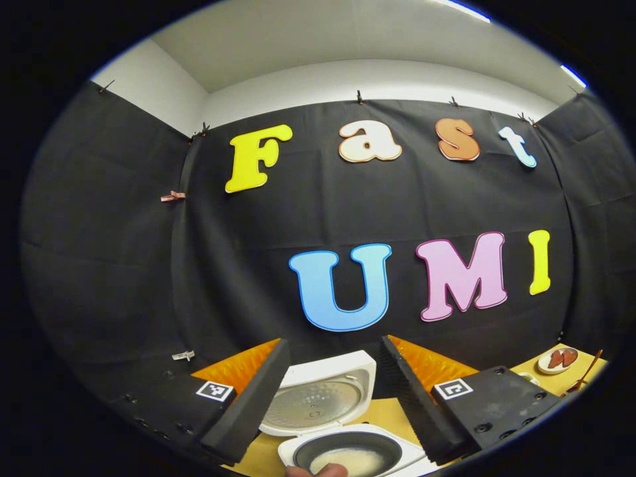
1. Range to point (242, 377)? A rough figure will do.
Depth: 8 cm.
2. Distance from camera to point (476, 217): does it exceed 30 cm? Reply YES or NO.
YES
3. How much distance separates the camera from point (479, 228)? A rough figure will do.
Roughly 58 cm from the viewpoint.
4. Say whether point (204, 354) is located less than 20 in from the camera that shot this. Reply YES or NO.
NO
